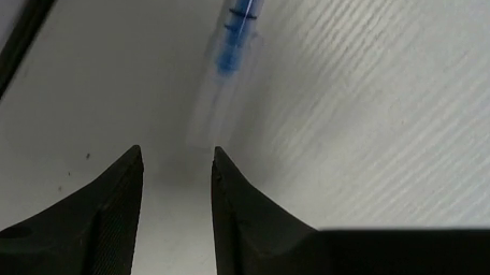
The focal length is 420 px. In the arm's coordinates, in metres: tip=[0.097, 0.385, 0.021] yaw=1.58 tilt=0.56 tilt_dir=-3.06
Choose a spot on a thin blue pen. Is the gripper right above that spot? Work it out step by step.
Thin blue pen: at (253, 5)
Going straight down, the gripper lands at: (177, 147)
Gap right in the picture ~ 0.024 m
Gap up in the picture ~ 0.052 m
Picture right, in the arm's axes = (cos(yaw), sin(yaw)) = (cos(1.58), sin(1.58)) = (-0.009, 1.000)
Picture up, in the arm's axes = (-sin(yaw), cos(yaw)) = (-1.000, -0.009)
Move = gap right * picture right + gap up * picture up = 0.024 * (-0.009, 1.000) + 0.052 * (-1.000, -0.009) = (-0.052, 0.024) m
New position = tip + move = (0.097, 0.385) + (-0.052, 0.024) = (0.045, 0.409) m
Length of the move = sqrt((-0.052)**2 + 0.024**2) = 0.057 m
Lined up (within 0.02 m)? 0.057 >= 0.02, so no
